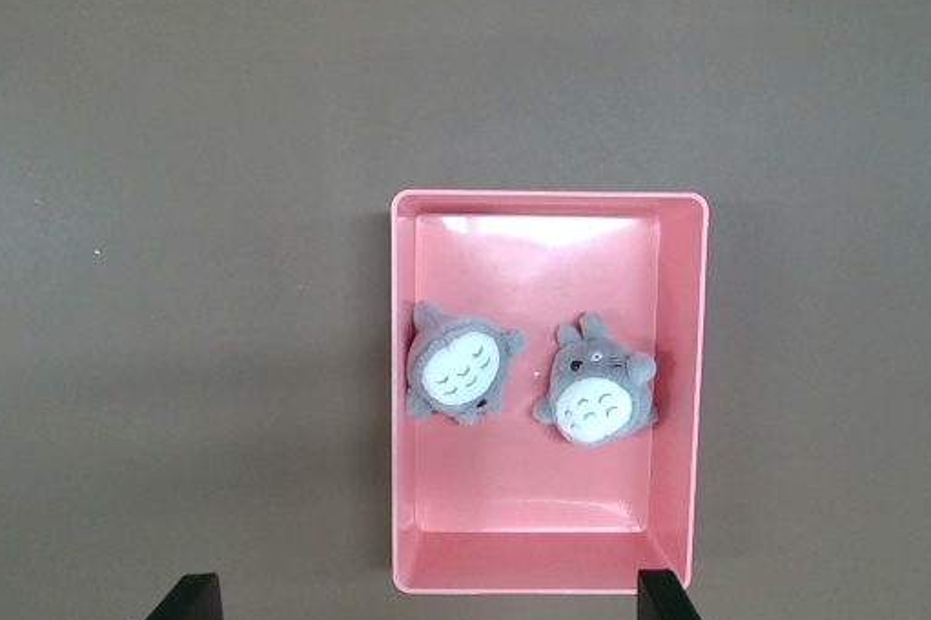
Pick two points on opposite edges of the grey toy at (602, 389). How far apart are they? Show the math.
Actual size ~ 9.0 cm
Edges: (586, 444), (616, 343)
Apparent size = sqrt((616 - 586)**2 + (444 - 343)**2) = 105 px
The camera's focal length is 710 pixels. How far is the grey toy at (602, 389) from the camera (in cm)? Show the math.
Depth = focal length * actual size / apparent size = 710 * 9.0 / 105 = 60.9 cm
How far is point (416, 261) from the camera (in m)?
0.635
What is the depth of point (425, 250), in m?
0.634
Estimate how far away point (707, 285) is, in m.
0.634
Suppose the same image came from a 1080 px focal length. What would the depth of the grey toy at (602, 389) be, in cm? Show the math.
Depth = focal length * actual size / apparent size = 1080 * 9.0 / 105 = 92.6 cm
